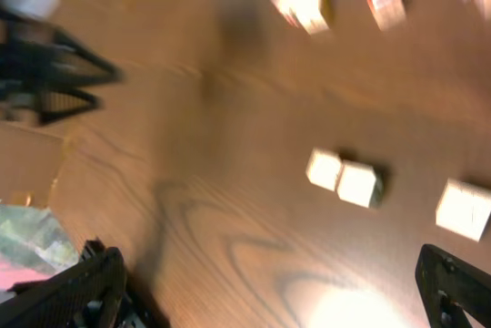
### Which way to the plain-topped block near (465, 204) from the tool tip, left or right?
I'd say right.

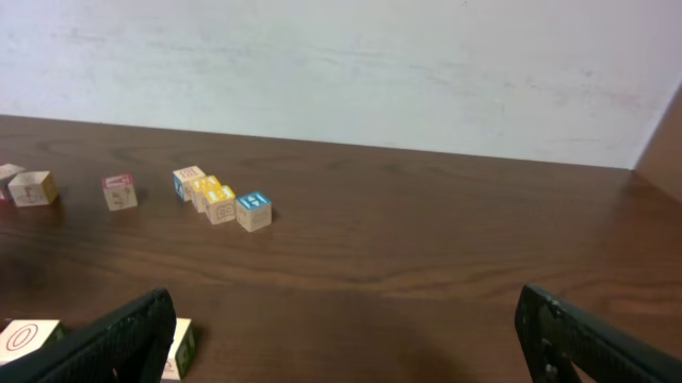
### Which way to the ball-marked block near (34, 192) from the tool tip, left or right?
I'd say left.

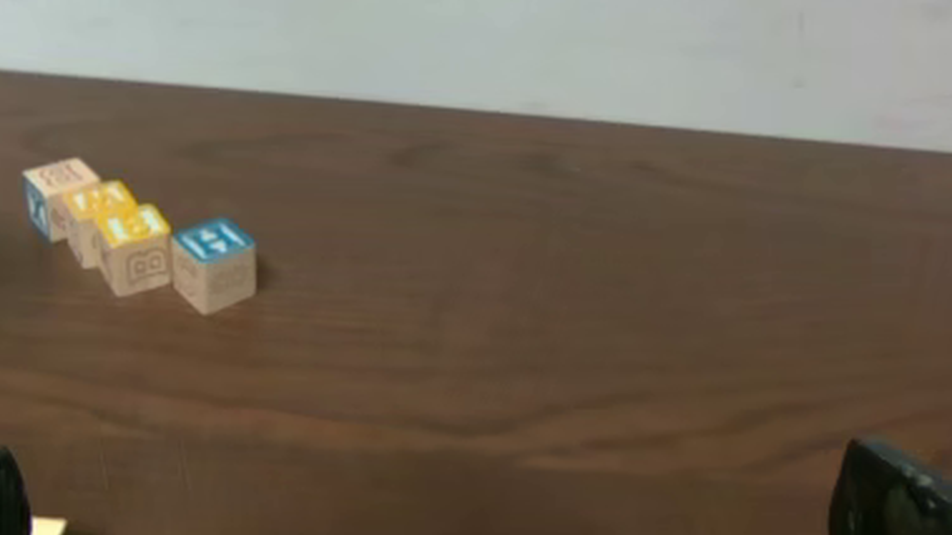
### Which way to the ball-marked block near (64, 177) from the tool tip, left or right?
I'd say left.

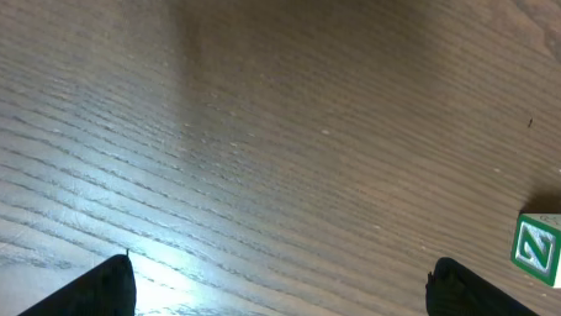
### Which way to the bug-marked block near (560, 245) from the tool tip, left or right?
I'd say right.

